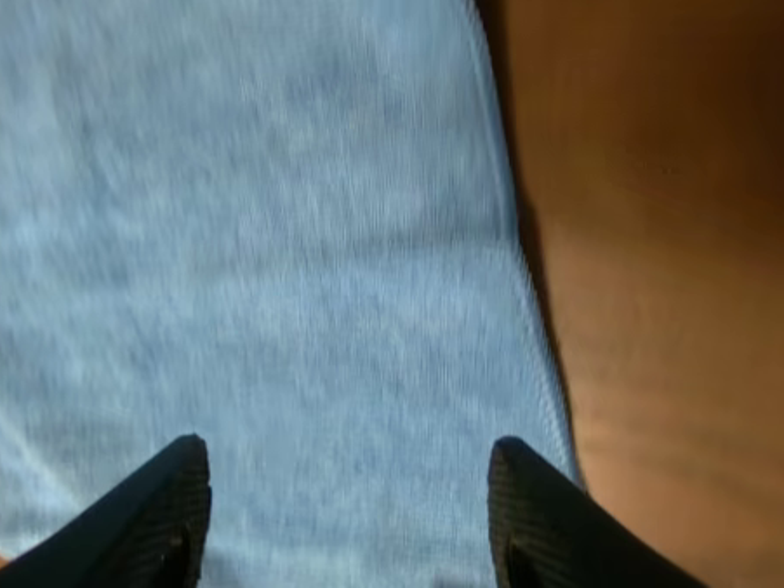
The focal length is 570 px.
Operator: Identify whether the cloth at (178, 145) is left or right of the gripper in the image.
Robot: left
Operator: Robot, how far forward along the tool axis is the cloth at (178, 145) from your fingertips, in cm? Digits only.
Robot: 12.0
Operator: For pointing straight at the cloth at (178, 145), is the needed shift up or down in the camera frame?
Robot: up
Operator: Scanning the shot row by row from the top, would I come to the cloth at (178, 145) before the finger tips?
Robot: yes
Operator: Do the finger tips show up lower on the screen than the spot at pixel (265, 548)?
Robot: no
